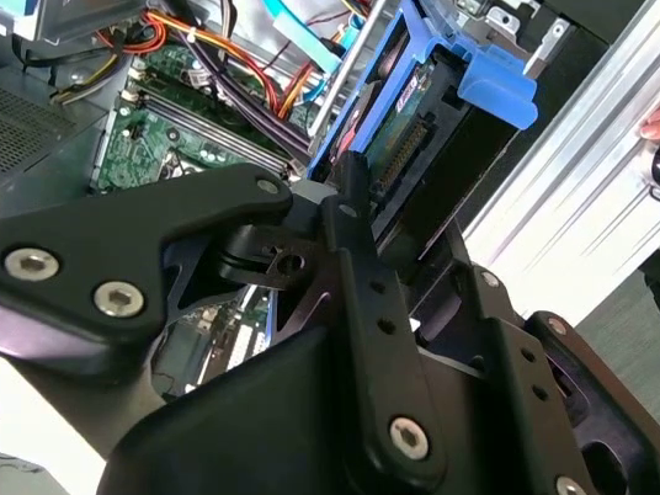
What's the camera depth reading for pixel <634, 356> (cm)? Answer in JSON.

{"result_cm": 168.7}

Is pixel <632, 36> located more distant from the camera compared to pixel <335, 456>? Answer in JSON.

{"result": true}

Could you tell me how far apart pixel <569, 425> and pixel <335, 456> really are (cm)? Answer in JSON.

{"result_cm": 4.2}

Work out how far pixel <334, 100> is from the camera's viewpoint. Measure in cm. Answer in JSON.

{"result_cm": 27.0}

